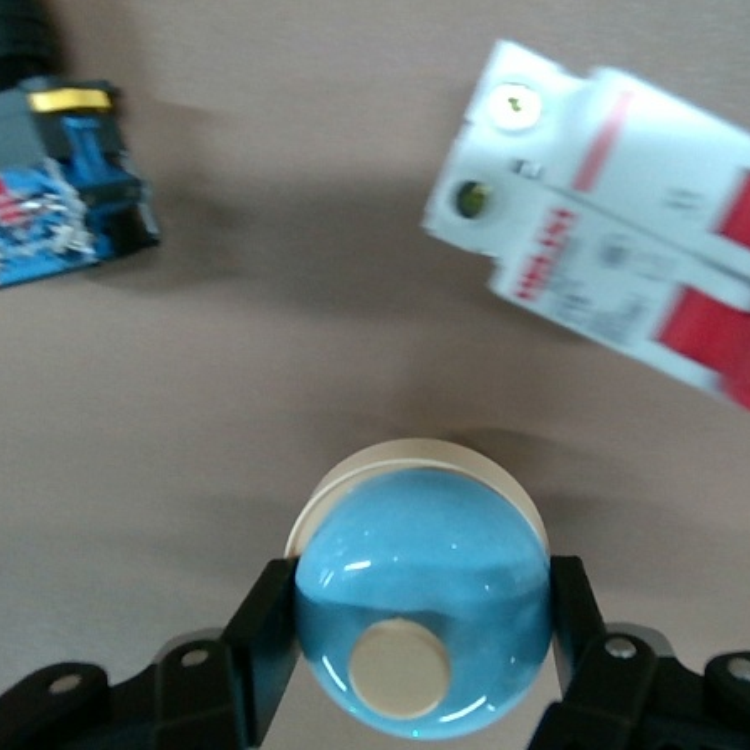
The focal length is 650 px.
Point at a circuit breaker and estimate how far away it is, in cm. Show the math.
Location: (666, 287)
Opposite edges: (607, 345), (714, 116)
Span in pixels = sqrt((714 - 607)^2 + (345 - 116)^2) = 253 px
Actual span ≈ 3.5 cm
Distance = focal length * actual span / span in pixels = 650 * 3.5 / 253 = 9.0 cm
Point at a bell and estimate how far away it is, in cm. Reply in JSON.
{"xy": [415, 614], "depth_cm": 12.5}
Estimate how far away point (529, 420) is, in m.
0.172
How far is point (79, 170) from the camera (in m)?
0.145
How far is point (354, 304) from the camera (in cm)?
16.8
